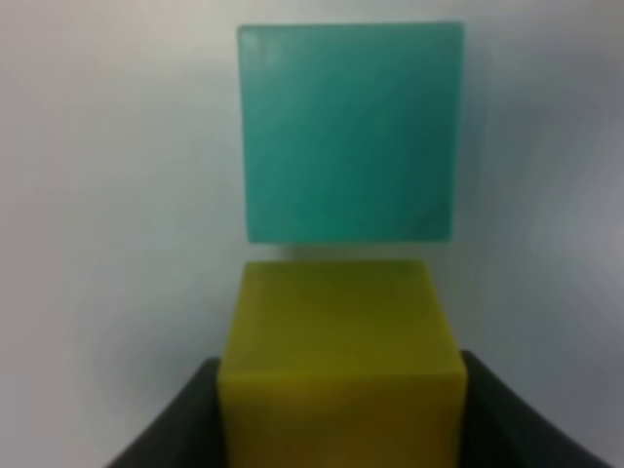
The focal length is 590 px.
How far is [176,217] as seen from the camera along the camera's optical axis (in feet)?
0.47

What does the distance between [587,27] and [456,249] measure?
0.06 m

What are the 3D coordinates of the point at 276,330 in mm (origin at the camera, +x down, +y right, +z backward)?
(17, -6, -110)

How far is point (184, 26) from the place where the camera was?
0.435 ft

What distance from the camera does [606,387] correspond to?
15.3 centimetres

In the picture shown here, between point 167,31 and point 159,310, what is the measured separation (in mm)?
68

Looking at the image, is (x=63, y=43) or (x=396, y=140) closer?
(x=396, y=140)

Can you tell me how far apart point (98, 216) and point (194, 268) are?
2.6 cm

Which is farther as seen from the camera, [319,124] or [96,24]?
[96,24]

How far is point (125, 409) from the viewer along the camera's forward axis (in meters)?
0.16

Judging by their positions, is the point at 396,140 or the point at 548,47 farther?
the point at 548,47

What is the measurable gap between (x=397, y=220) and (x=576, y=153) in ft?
0.20

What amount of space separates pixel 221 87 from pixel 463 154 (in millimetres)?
60

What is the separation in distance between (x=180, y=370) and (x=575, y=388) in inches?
4.03

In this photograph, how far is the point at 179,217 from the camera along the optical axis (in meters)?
0.14

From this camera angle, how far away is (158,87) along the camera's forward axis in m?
0.14

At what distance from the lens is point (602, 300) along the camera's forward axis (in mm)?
146

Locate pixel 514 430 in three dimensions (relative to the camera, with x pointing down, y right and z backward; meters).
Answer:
(0.029, 0.030, -0.088)

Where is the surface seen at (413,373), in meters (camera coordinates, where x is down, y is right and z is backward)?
(0.023, 0.017, -0.099)

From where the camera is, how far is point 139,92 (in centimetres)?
13.5

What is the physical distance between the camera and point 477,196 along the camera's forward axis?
147 millimetres
